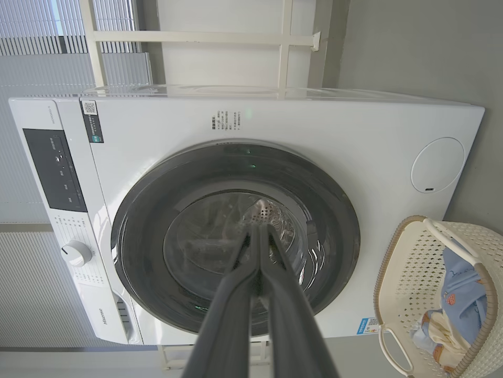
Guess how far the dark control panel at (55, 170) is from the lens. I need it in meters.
0.424 meters

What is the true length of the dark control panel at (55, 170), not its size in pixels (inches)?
5.6 inches

